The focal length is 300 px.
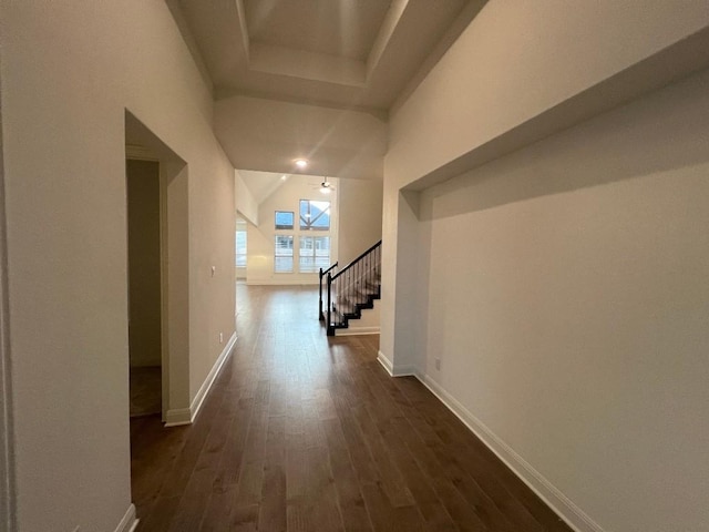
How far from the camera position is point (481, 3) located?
1.96 metres

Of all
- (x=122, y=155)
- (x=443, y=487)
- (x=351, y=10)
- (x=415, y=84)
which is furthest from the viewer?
(x=415, y=84)

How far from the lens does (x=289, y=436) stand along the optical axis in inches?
92.0

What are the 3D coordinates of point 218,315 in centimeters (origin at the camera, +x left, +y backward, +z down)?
(161, -351, 58)

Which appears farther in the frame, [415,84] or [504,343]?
[415,84]

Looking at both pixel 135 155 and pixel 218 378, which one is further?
pixel 218 378

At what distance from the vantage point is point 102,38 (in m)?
1.25

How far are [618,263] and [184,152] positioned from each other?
280 centimetres

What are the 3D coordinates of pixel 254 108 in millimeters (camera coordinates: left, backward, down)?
(1038, -3061, -1635)

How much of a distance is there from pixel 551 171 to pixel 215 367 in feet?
11.9

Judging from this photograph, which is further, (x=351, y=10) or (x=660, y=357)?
(x=351, y=10)

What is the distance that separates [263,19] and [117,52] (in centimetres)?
155

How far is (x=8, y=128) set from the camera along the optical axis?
825 millimetres

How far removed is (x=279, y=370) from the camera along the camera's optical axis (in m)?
3.58

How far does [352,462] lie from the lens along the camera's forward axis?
6.77 ft

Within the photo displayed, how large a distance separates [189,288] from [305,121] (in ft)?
6.75

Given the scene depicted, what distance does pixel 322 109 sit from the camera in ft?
10.5

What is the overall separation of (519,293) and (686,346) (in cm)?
87

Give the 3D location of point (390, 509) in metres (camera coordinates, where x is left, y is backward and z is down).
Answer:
(-0.21, -1.71, 1.40)

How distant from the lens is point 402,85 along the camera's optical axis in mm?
3004

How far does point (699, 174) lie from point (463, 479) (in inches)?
79.8

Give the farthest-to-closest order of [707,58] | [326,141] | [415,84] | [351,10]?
[326,141], [415,84], [351,10], [707,58]

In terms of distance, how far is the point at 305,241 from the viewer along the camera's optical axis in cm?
1257
